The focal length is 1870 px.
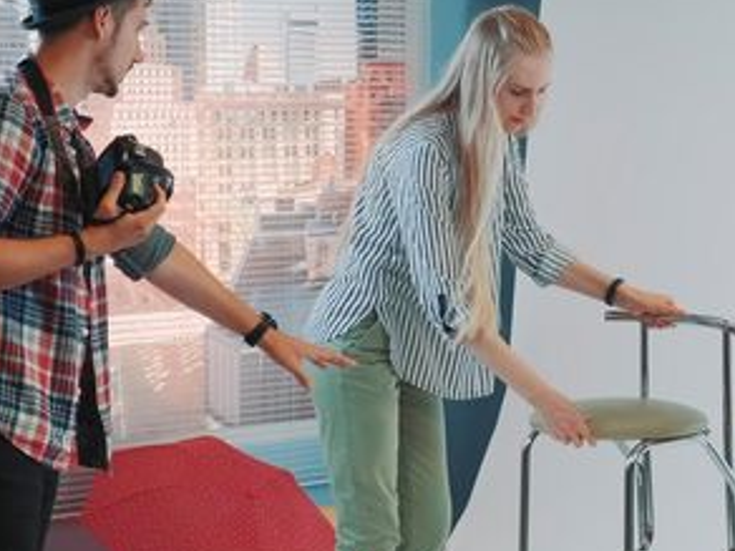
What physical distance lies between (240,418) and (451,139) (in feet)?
5.08

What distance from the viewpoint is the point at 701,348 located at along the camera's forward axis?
4273 mm

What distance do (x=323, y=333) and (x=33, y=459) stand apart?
31.2 inches

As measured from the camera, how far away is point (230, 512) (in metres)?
3.90

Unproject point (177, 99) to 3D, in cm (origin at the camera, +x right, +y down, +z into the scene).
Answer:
(-43, -40, 428)

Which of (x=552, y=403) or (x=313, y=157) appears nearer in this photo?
(x=552, y=403)

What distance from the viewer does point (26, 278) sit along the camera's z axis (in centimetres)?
246

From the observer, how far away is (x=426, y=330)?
3115mm

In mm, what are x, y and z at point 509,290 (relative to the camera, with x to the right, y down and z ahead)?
(364, 39, 4789)

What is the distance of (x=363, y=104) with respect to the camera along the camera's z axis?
15.0 ft

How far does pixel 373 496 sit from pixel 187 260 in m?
0.58

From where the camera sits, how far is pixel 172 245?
279 cm

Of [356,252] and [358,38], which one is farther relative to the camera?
[358,38]

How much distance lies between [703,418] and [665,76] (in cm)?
161

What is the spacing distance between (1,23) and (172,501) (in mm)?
1087

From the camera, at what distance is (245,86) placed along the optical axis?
14.4 ft

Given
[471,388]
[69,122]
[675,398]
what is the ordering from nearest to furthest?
[69,122] → [471,388] → [675,398]

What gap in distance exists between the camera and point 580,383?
14.2ft

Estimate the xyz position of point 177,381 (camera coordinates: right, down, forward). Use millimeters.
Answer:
(-436, 242, 4305)

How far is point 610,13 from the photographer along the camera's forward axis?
4.43m

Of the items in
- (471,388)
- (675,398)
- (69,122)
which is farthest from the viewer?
(675,398)

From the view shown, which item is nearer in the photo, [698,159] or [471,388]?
[471,388]

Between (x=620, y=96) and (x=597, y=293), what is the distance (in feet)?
3.78
